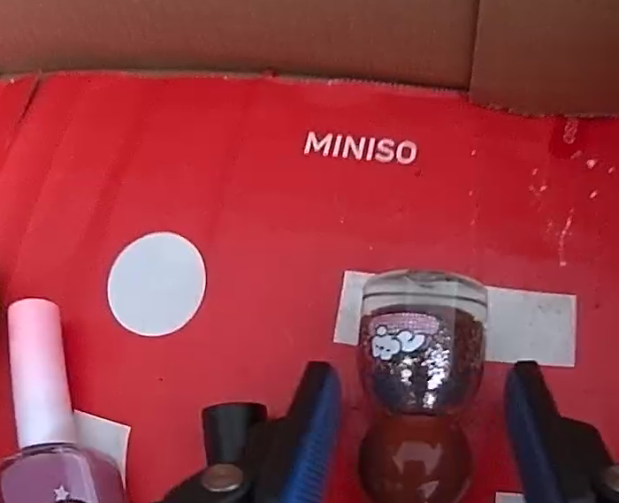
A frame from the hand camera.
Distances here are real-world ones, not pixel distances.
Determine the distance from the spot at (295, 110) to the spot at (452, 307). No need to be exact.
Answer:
about 4in
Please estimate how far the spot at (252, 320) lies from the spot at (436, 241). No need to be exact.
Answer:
about 2in
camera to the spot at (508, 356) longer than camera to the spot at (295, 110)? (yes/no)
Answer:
no
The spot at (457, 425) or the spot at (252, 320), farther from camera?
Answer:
the spot at (252, 320)
